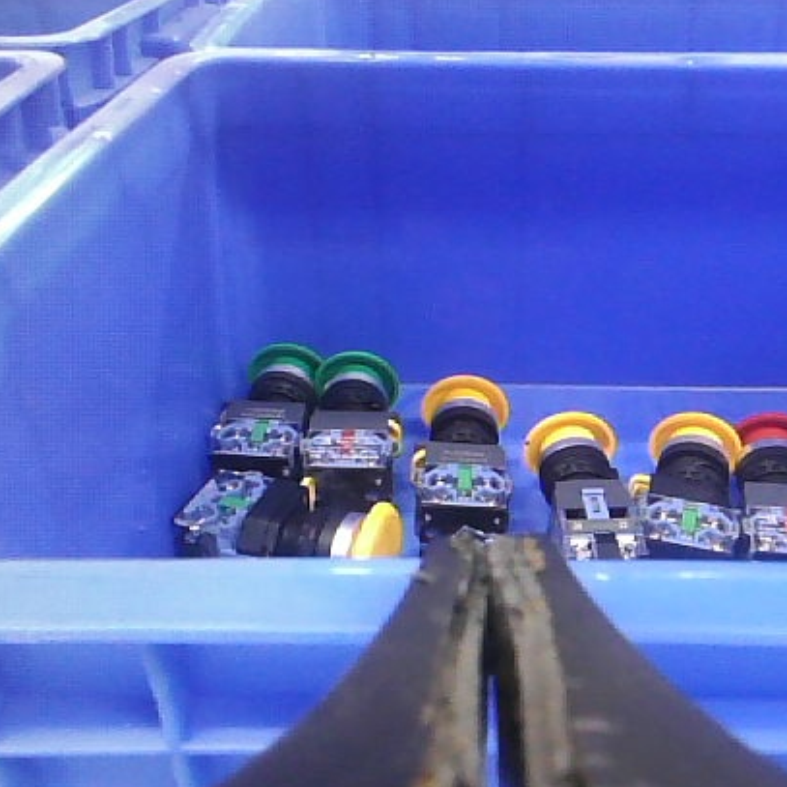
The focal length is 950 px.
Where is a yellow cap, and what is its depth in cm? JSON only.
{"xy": [563, 426], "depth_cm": 38.6}
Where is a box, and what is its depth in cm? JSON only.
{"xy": [631, 238], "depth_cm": 42.7}
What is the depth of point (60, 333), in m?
0.261
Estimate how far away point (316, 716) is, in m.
0.074
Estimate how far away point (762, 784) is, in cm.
6.3
